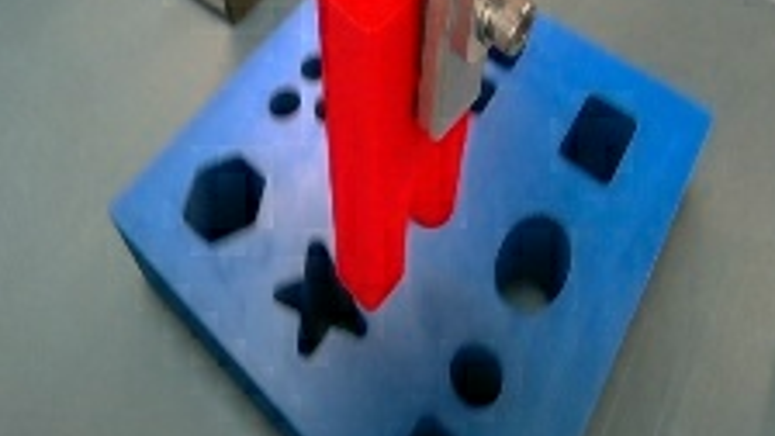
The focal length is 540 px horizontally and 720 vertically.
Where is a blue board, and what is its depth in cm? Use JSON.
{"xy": [454, 413], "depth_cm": 22.2}
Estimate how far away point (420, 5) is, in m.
0.12
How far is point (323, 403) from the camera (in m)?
0.23
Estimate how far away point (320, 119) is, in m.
0.31
